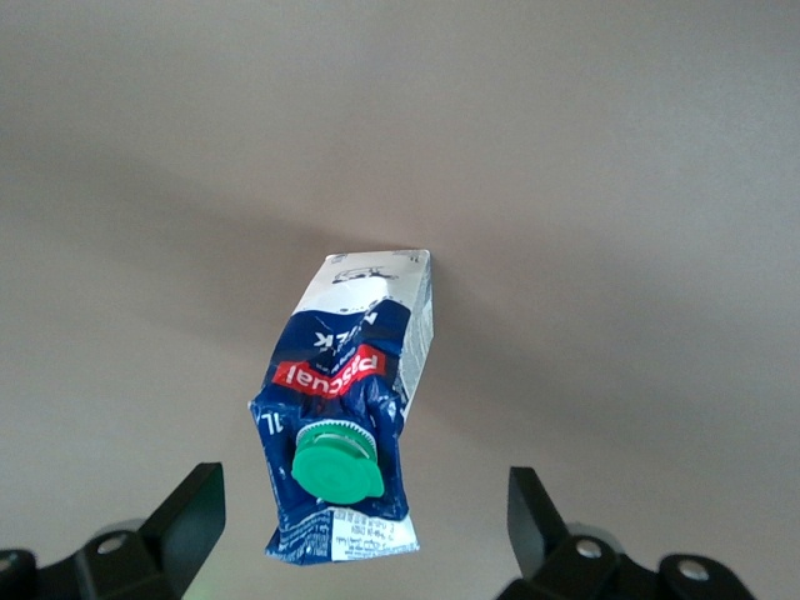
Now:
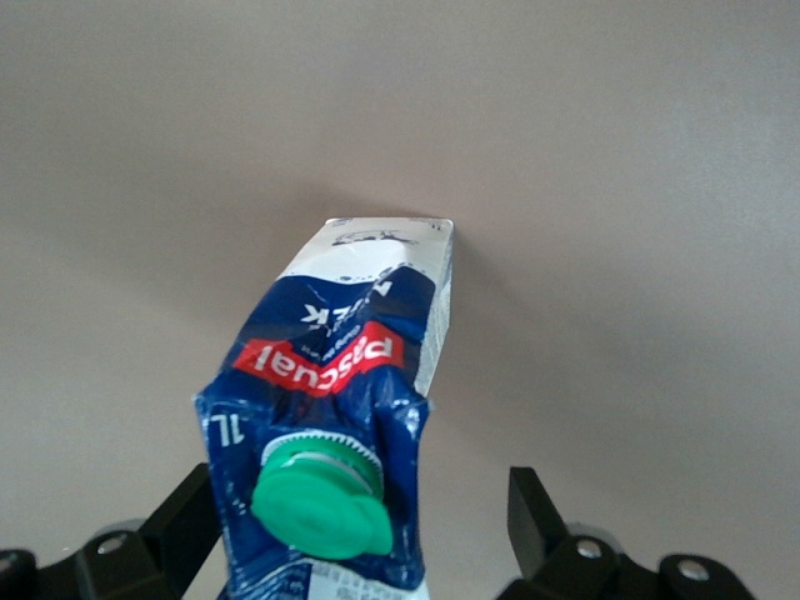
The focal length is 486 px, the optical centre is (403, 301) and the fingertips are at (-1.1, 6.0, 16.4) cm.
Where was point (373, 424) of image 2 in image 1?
[367, 413]
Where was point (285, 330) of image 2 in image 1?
[303, 353]
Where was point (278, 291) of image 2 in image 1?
[295, 324]
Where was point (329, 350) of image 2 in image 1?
[335, 365]
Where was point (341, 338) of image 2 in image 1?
[343, 356]
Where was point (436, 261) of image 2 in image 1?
[412, 291]
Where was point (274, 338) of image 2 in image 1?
[296, 359]
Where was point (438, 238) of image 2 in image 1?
[415, 269]
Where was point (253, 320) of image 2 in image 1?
[279, 347]
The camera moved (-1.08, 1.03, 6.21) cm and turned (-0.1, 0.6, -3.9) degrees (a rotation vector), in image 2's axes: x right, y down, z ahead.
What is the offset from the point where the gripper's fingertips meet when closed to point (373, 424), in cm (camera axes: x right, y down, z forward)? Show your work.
In image 1: (367, 413)
Lens distortion: small
Corrected for the turn = (367, 413) rotated by (0.1, -0.6, 3.9) degrees = (354, 409)
Shift in x = 354 - 373 = -19 px
Pixels from centre = 354 - 403 = -49 px
Depth = (focal length × move right - pixels from centre × move ahead) / shift = (486 × (-1.08) - (-49) × 6.21) / (-19) = (-524.88 - (-304.29)) / (-19) = -220.59 / (-19) = 11.6 cm
Right of the camera = (x - centre x) × depth / focal length = (373 - 403) × 11.6 / 486 = -0.7 cm
Down from the camera = (y - centre y) × depth / focal length = (424 - 301) × 11.6 / 486 = 2.9 cm
From the fingertips = (right, down, depth) - fingertips = (-0.7, 2.9, 11.6) - (-1.1, 6.0, 16.4) = (0.4, -3.1, -4.8) cm
If I closed now, would that point be between the fingertips? no
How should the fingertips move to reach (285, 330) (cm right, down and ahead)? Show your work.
In image 1: (303, 353)
Lens distortion: small
Corrected for the turn = (303, 353) rotated by (0.1, -0.6, 3.9) degrees = (294, 345)
Shift in y = 345 - 330 = 15 px
Pixels from centre = 345 - 301 = 44 px
Depth = (focal length × move down - pixels from centre × move ahead) / shift = (486 × 1.03 - 44 × 6.21) / 15 = (500.58 - 273.24) / 15 = 227.34 / 15 = 15.2 cm
Right of the camera = (x - centre x) × depth / focal length = (285 - 403) × 15.2 / 486 = -3.7 cm
Down from the camera = (y - centre y) × depth / focal length = (330 - 301) × 15.2 / 486 = 0.9 cm
From the fingertips = (right, down, depth) - fingertips = (-3.7, 0.9, 15.2) - (-1.1, 6.0, 16.4) = (-2.6, -5.1, -1.2) cm
If I closed now, would that point be between the fingertips? no
